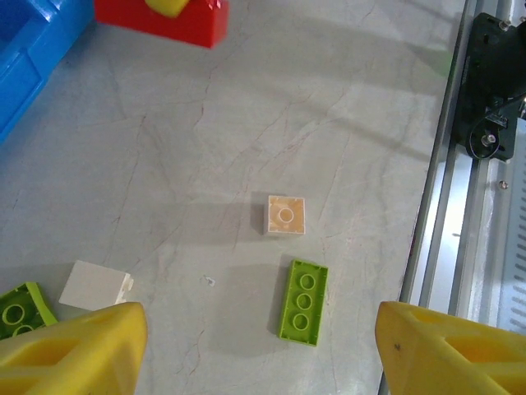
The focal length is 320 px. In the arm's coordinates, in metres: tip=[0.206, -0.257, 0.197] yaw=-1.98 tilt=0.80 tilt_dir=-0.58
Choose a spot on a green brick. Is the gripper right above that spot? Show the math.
Green brick: pixel (303, 302)
Going straight down, the gripper lands at: (222, 314)
Offset right in the picture ~ 0.066 m
Offset up in the picture ~ 0.009 m
Picture right, in the arm's axes = (cos(yaw), sin(yaw)) = (cos(-1.98), sin(-1.98)) = (-0.398, -0.917)
Picture up, in the arm's axes = (-sin(yaw), cos(yaw)) = (0.917, -0.398)
Move = offset right * picture right + offset up * picture up = 0.066 * (-0.398, -0.917) + 0.009 * (0.917, -0.398) = (-0.018, -0.064) m
Target = tip + move = (0.206, -0.257) + (-0.018, -0.064) = (0.188, -0.321) m
Length of the move = sqrt((-0.018)**2 + (-0.064)**2) = 0.066 m
Lined up (within 0.02 m)? 0.066 >= 0.02, so no
